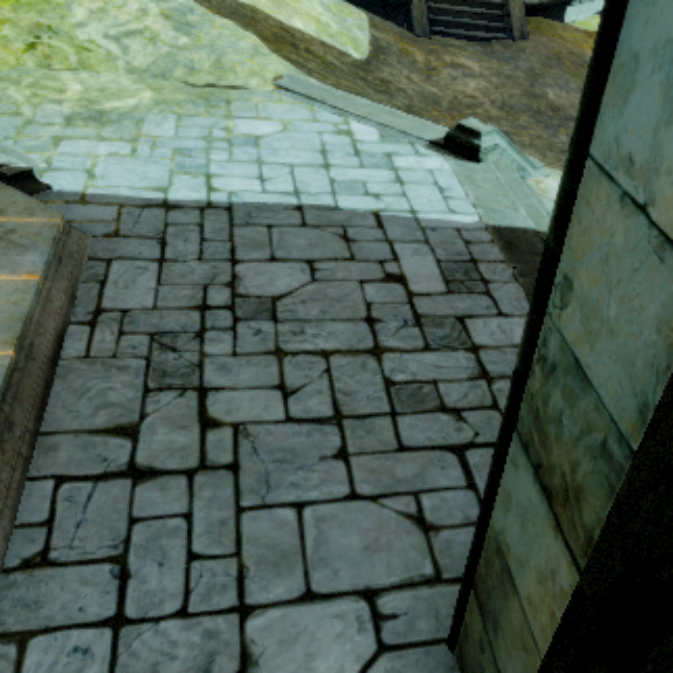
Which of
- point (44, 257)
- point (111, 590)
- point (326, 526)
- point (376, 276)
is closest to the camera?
point (111, 590)

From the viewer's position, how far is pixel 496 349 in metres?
6.50

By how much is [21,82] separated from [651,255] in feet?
38.7

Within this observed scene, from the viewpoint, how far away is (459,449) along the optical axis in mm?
5292

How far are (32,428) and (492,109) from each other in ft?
44.8

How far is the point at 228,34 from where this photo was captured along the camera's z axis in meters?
13.9

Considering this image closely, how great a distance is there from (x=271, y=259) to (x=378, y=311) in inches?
57.4

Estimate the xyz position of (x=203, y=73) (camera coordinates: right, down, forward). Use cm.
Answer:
(-204, -418, 1259)

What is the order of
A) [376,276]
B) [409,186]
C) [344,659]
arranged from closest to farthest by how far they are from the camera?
1. [344,659]
2. [376,276]
3. [409,186]

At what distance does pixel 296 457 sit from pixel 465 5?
1943 cm

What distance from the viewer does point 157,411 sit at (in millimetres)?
5601

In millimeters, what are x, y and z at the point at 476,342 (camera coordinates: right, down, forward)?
(1404, 76, 6563)

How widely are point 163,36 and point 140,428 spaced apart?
31.7ft

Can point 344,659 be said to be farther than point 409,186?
No

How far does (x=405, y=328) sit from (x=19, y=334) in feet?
10.7

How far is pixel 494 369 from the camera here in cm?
621

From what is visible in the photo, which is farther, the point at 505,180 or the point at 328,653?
the point at 505,180

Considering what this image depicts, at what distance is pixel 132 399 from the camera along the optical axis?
5.75 meters

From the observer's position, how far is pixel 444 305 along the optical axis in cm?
710

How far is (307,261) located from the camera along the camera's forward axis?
25.4 feet

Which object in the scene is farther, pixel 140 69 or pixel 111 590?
pixel 140 69

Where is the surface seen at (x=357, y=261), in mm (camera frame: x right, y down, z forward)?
(290, -785, 7790)

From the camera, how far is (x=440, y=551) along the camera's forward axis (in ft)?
14.5
